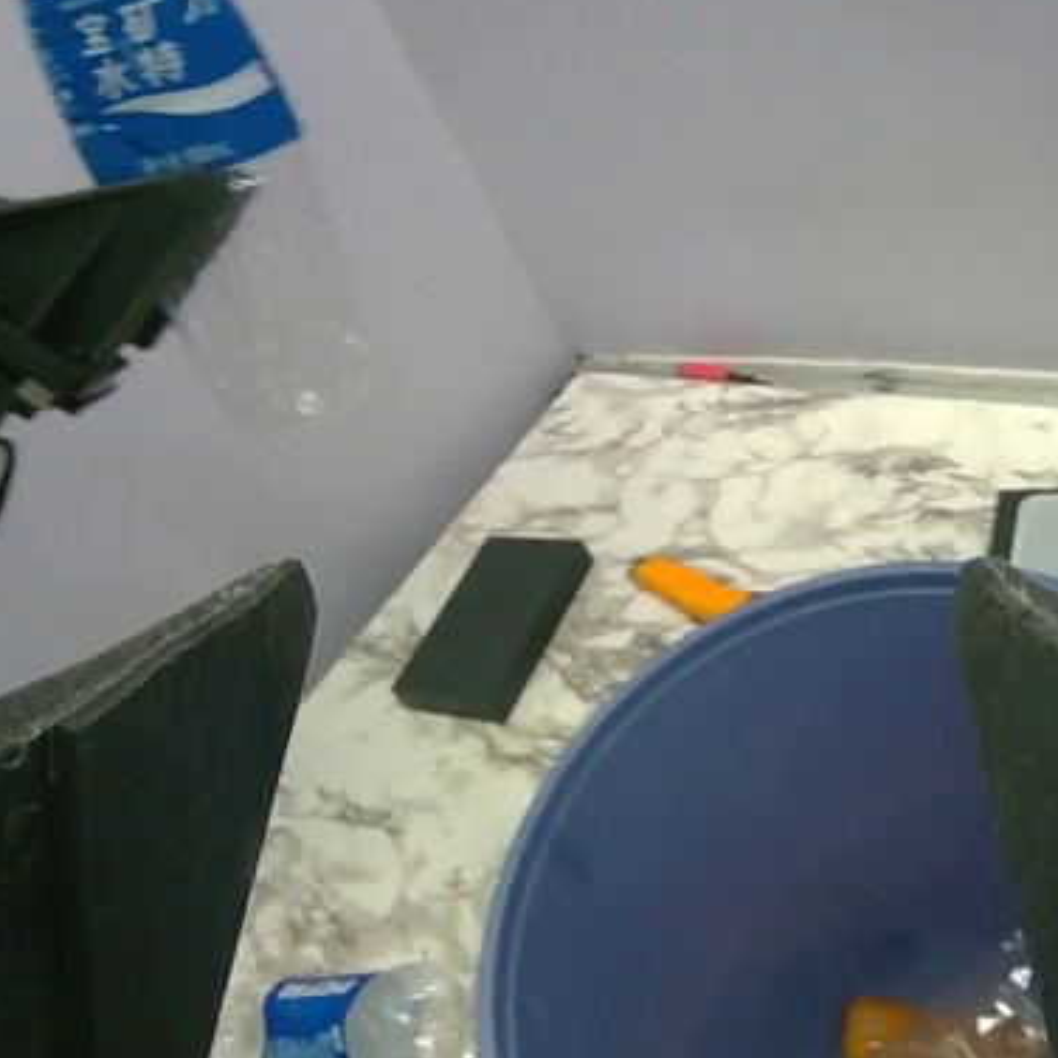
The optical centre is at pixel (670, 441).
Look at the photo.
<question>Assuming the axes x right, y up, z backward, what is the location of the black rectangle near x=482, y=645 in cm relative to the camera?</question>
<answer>(-14.2, -15.4, -83.4)</answer>
